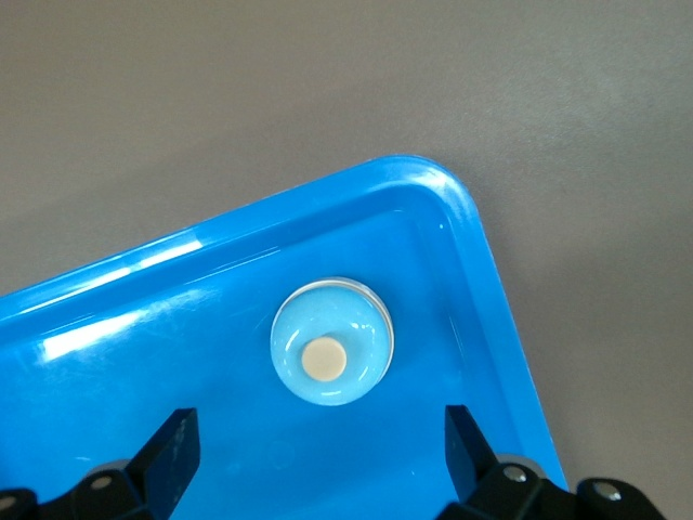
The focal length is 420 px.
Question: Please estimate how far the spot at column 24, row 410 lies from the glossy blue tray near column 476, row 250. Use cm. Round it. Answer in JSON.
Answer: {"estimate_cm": 27}

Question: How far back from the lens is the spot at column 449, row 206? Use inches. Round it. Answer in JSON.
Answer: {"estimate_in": 7}

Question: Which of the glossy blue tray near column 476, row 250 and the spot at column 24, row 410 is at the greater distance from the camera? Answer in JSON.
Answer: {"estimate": "spot at column 24, row 410"}

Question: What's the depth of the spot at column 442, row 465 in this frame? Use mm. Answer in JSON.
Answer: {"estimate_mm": 231}

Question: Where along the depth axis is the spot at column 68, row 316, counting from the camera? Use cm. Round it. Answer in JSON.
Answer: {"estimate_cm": 23}

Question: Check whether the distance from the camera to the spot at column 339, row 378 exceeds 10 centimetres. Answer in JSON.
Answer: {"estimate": true}

